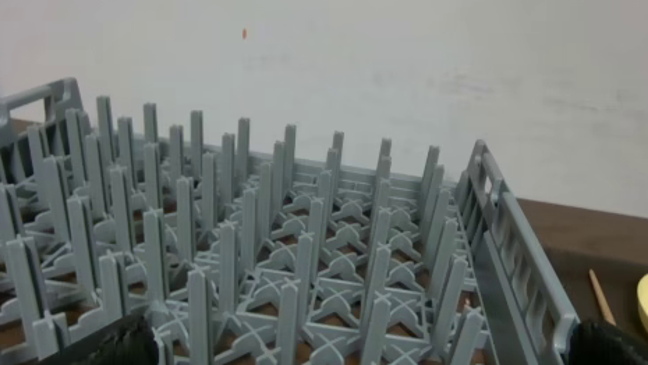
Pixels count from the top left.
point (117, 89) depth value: 63.8 cm.
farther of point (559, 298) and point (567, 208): Point (567, 208).
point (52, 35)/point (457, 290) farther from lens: Point (52, 35).
